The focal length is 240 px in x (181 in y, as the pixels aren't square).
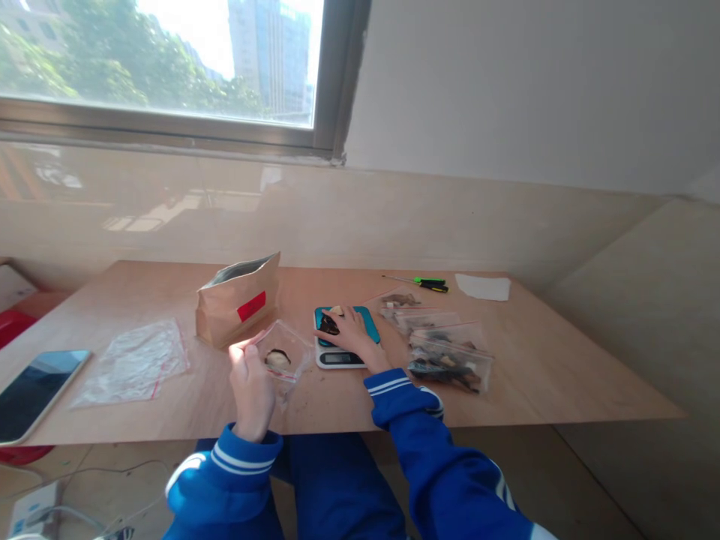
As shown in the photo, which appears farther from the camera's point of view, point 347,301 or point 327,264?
point 327,264

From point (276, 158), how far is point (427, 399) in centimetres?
63.6

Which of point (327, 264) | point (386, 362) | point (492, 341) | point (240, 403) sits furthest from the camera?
point (327, 264)

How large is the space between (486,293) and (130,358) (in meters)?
0.872

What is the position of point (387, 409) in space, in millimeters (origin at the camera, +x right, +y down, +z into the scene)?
(36, 253, 332)

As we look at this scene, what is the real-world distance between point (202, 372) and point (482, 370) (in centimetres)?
51.0

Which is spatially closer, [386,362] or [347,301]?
[386,362]

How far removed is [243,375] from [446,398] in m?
0.366

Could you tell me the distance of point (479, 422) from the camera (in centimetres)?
42.4

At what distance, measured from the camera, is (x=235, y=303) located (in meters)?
0.373

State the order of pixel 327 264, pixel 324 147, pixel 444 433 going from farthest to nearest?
pixel 327 264 > pixel 324 147 > pixel 444 433

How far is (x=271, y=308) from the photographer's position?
0.560 meters

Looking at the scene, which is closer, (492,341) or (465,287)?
(492,341)

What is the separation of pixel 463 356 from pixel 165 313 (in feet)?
2.092

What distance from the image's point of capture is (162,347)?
1.321 feet

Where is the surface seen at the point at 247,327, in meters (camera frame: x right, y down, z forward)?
(-0.240, 0.163, 0.483)

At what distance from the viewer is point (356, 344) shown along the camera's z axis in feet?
1.394

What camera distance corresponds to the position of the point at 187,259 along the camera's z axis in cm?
63.0

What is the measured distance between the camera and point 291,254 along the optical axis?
72.4cm

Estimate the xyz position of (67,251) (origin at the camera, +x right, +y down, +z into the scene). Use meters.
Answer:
(-0.853, -0.071, 0.590)

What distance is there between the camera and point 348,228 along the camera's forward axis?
2.148ft

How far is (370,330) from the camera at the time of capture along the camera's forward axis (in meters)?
0.503

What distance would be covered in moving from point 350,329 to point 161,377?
34.2 cm
